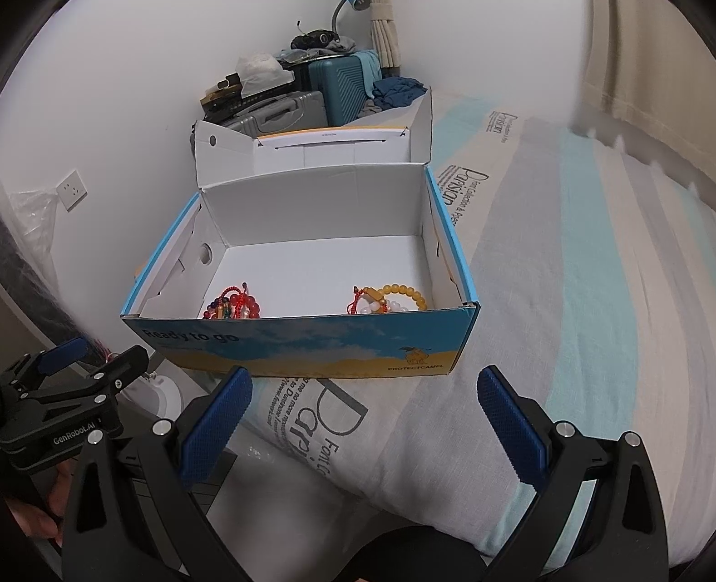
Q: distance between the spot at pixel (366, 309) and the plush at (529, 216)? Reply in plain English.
The camera can't see the plush from here.
Find a striped bedspread. Give the pixel, then the depth in inches.
(565, 291), 12.8 in
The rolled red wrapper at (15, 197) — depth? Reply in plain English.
I don't see a rolled red wrapper.
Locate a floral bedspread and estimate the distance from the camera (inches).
I don't see a floral bedspread.
Distance from the spot at pixel (462, 143) to the spot at pixel (230, 424)? Reply in plain English.
approx 34.0 in
